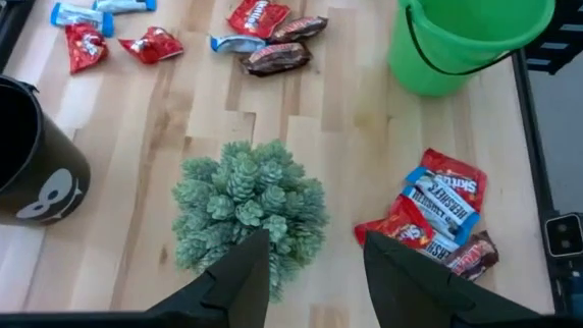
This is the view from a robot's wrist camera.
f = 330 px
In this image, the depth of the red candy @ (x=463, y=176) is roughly 41 centimetres.
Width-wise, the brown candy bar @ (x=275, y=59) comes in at 4 centimetres.
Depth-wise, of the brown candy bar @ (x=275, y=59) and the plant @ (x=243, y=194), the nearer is the plant.
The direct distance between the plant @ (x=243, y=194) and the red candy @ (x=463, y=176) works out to 29 centimetres.
